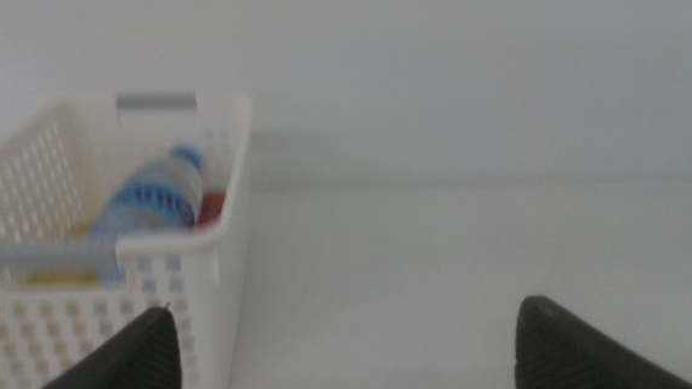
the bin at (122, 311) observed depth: 13in
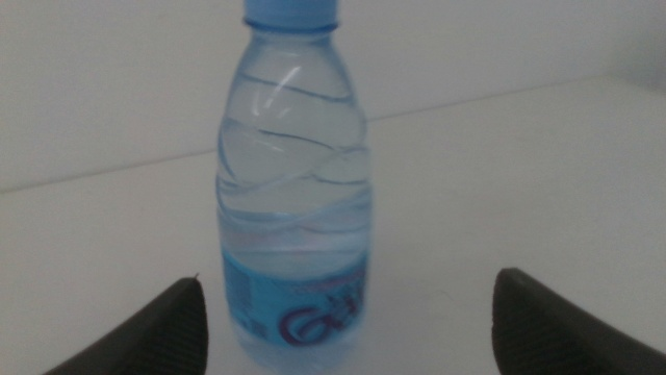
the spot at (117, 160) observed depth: 14in
